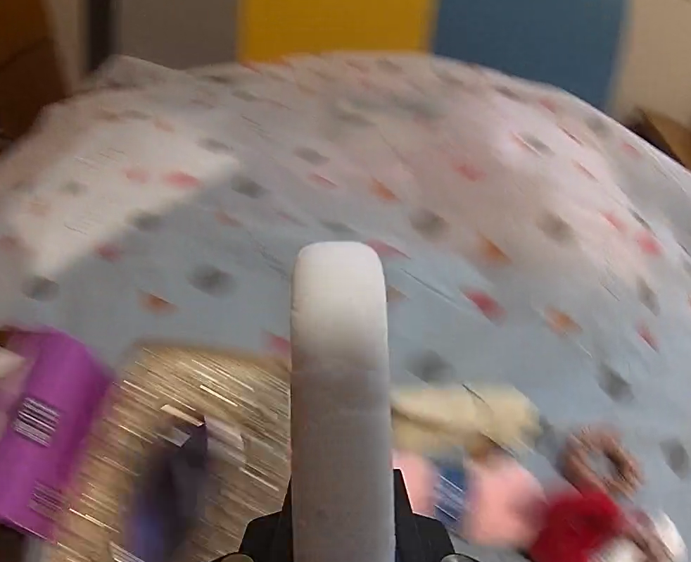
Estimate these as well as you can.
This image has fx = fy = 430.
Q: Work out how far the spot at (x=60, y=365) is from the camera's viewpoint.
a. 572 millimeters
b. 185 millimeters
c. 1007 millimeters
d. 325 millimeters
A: b
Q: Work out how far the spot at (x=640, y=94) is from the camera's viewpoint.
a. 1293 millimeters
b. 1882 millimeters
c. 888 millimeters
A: c
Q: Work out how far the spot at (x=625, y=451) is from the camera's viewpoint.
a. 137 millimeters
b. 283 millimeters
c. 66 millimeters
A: b
